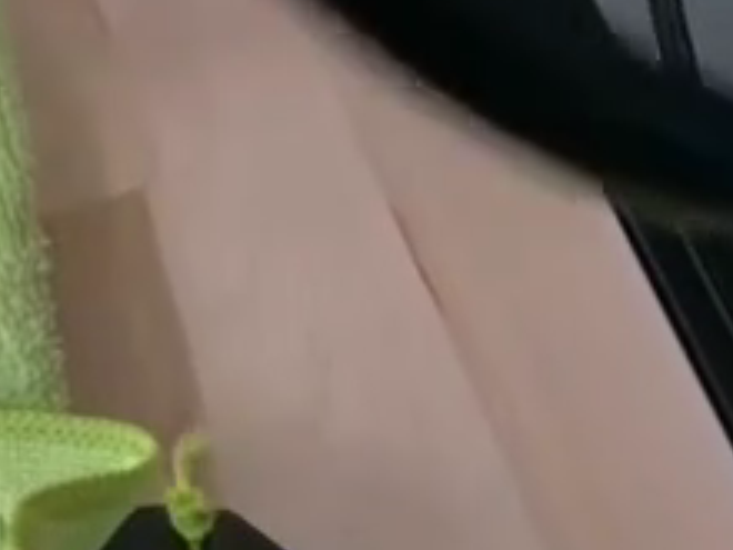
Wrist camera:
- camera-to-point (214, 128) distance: 24.2 cm
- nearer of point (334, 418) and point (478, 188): point (334, 418)
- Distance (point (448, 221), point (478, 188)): 1.2 cm
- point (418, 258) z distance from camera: 24.9 cm
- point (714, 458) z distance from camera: 25.7 cm
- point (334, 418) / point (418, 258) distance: 4.3 cm
